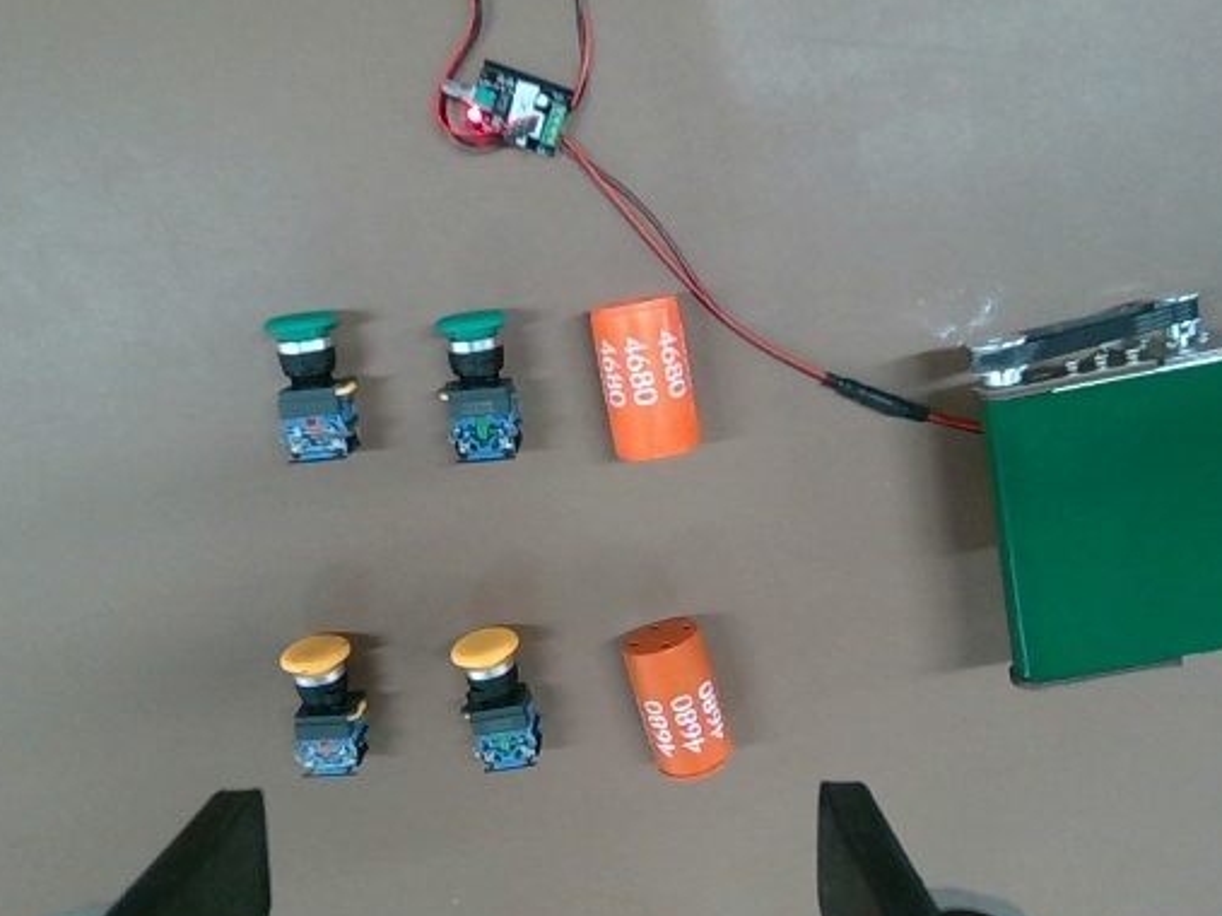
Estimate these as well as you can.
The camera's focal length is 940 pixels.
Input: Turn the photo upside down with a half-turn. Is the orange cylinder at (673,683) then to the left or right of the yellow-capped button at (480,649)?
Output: left
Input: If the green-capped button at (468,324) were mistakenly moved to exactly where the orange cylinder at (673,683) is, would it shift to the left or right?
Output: right
